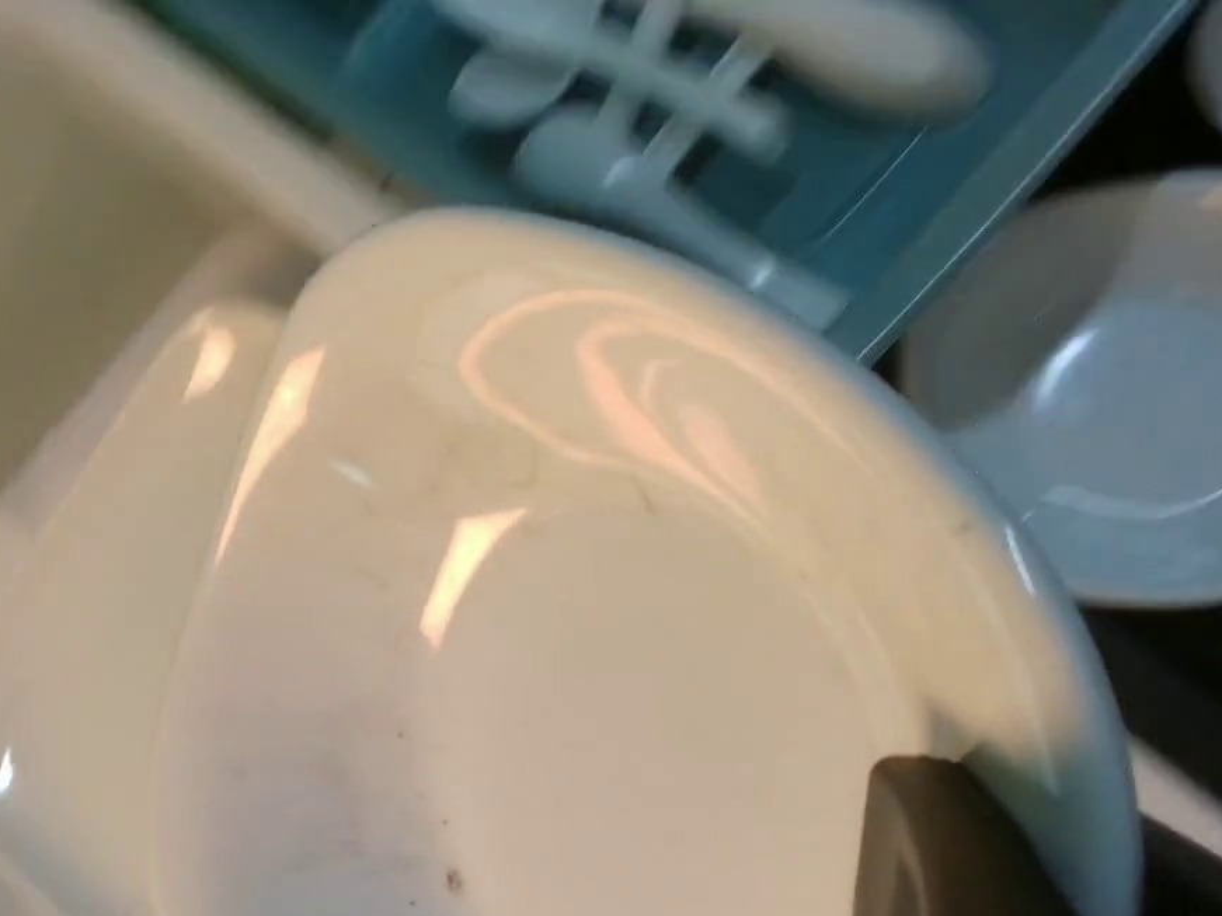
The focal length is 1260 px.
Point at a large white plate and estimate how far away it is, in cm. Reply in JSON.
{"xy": [622, 584], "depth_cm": 14.4}
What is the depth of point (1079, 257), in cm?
37.3
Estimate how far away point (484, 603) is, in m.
0.154
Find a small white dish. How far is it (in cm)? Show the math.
Pixel: (1152, 366)
Opposite edges: (1118, 185), (1202, 603)
Apparent size = sqrt((1202 - 1118)^2 + (603 - 185)^2) = 426 px
Physical size ≈ 12.1 cm
Depth = focal length * physical size / apparent size = 1260 * 12.1 / 426 = 35.8 cm
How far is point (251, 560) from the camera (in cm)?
15.5
